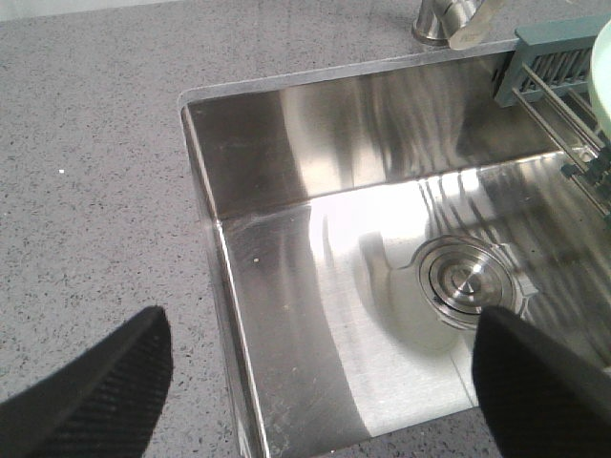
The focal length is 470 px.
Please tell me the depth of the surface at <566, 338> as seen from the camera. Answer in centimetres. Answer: Approx. 52.6 cm.
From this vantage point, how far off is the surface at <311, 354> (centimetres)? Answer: Approx. 50.0 cm.
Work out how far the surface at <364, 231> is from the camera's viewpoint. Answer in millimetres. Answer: Approx. 599 mm.
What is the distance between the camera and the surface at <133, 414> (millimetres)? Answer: Approx. 91 mm.
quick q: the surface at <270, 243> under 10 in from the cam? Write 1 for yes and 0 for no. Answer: 0
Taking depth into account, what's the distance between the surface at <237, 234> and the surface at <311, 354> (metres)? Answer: Approx. 0.176 m.
